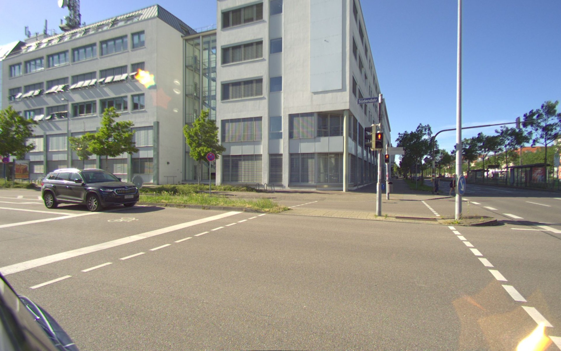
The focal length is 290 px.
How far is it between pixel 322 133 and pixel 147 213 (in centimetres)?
1782

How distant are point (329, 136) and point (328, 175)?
344cm

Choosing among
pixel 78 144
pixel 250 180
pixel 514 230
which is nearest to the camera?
pixel 514 230

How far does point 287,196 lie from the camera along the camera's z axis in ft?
67.9

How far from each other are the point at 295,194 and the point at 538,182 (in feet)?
98.9

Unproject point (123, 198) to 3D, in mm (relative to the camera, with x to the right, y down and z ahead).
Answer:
(-6196, 954, 11817)

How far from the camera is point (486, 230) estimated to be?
777cm

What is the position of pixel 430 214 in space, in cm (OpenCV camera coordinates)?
(594, 148, 1123)

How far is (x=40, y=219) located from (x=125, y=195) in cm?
278

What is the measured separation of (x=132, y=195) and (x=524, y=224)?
45.3 ft

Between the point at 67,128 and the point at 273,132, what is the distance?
29.7m

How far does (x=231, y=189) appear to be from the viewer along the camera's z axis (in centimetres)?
2430

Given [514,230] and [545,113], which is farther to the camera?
[545,113]

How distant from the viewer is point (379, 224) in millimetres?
8781

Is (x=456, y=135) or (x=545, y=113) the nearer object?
(x=456, y=135)

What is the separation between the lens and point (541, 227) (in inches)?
319

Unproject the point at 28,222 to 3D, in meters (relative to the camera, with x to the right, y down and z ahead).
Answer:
(-7.95, 1.50, 9.37)

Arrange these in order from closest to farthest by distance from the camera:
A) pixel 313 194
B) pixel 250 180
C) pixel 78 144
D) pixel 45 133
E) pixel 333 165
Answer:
1. pixel 313 194
2. pixel 333 165
3. pixel 250 180
4. pixel 78 144
5. pixel 45 133

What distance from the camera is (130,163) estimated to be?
1349 inches

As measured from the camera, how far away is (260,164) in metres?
28.1

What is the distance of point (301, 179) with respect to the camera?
26.3 meters

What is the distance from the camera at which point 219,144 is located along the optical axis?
2931 cm

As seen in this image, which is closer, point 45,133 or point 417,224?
point 417,224
